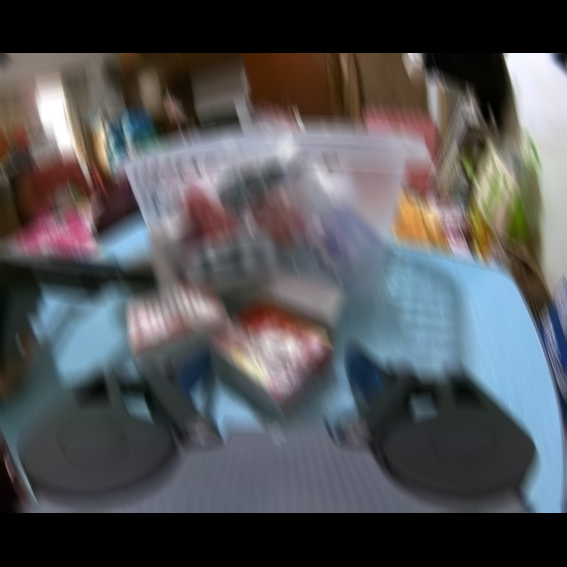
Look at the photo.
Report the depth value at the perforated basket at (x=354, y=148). 11.1 centimeters
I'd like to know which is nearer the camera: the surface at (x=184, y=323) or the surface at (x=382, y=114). the surface at (x=184, y=323)
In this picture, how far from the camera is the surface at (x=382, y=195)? 14.6 centimeters
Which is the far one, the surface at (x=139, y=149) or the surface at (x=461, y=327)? the surface at (x=139, y=149)
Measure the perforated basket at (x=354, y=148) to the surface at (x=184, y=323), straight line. 14.2 centimeters
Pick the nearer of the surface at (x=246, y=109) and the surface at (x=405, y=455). the surface at (x=405, y=455)
